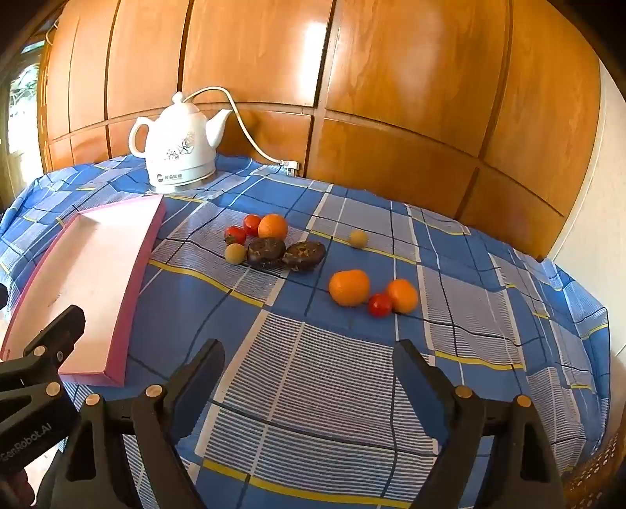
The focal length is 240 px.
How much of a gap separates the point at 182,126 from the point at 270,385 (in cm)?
43.4

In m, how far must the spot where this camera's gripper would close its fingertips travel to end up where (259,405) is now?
0.073

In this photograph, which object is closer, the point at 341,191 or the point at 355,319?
the point at 355,319

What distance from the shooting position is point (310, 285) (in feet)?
0.873

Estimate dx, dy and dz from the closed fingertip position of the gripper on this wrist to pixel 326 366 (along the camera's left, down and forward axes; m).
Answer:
(-0.015, 0.042, 0.064)

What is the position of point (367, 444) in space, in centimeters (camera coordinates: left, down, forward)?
(-4.3, 12.5, 14.0)

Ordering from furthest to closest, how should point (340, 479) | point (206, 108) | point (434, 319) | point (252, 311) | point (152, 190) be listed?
1. point (206, 108)
2. point (152, 190)
3. point (434, 319)
4. point (252, 311)
5. point (340, 479)

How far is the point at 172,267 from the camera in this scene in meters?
0.243

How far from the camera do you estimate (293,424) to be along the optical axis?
14.7cm

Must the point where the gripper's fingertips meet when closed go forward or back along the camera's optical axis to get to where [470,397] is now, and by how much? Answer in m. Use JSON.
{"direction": "back", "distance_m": 0.068}

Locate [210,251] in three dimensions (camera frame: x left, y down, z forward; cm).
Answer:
(11.9, -2.6, 27.4)

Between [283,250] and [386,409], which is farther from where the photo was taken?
[283,250]

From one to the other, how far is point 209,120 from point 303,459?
0.518 meters

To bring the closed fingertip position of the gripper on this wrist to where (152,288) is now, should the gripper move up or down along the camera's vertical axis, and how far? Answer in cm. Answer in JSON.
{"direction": "up", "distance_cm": 2.0}

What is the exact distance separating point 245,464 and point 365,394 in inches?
4.27

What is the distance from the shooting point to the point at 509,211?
1.461 ft

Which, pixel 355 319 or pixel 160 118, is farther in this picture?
pixel 160 118

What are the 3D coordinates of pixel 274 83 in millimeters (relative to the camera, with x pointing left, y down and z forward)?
(75, -420, 406)

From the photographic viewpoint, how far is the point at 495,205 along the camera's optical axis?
1.480ft

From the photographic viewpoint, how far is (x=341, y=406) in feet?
0.541

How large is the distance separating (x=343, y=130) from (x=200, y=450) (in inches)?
22.26

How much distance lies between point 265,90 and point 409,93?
31.3cm

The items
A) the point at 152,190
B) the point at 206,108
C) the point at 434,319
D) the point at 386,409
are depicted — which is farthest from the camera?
the point at 206,108

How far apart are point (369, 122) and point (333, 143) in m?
0.094

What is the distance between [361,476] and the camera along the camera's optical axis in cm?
12.0

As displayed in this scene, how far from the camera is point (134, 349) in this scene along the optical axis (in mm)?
163

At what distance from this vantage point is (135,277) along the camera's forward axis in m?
0.200
